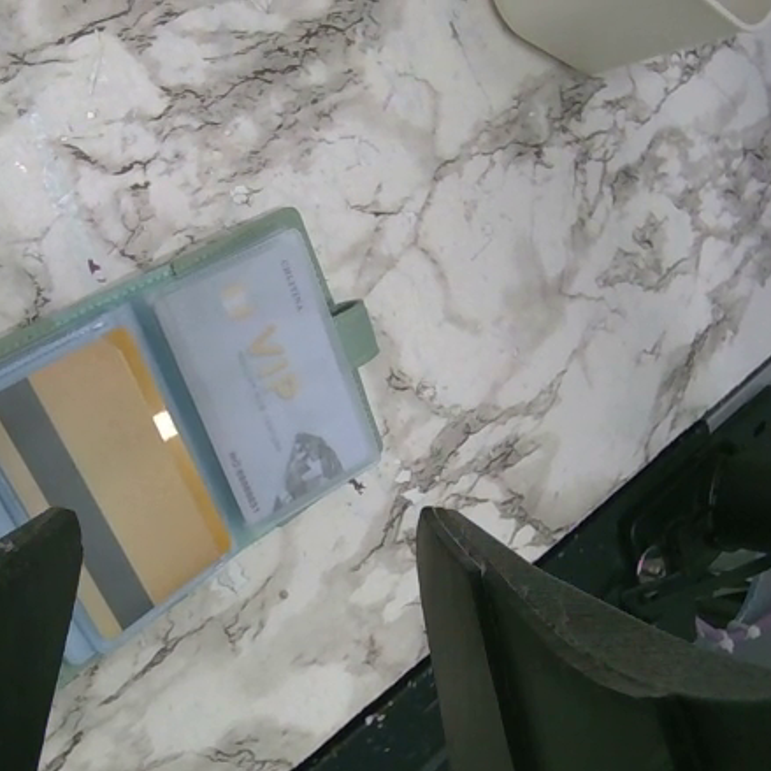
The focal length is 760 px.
[INFO] camera range to the pale VIP card near (246, 322) (mm): 256
[INFO] forward gap from the fingertips along the gripper's axis to the striped gold card near (76, 429) (mm): 66
[INFO] the striped gold card near (76, 429) left/right of gripper: left
